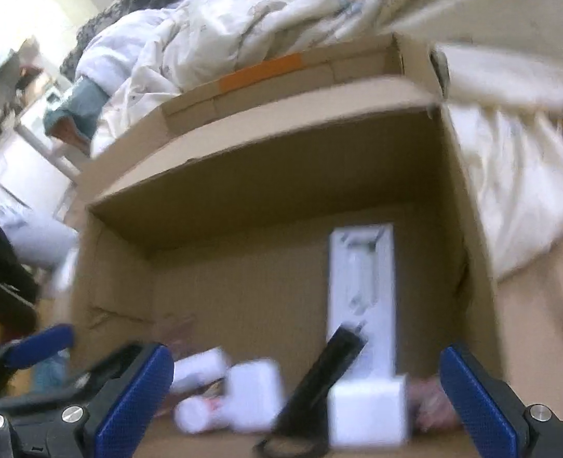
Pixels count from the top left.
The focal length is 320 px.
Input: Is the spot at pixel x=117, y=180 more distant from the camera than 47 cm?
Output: no
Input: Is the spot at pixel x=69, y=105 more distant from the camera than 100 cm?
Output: no
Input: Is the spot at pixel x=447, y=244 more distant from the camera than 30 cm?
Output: no
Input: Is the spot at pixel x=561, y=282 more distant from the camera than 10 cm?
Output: yes
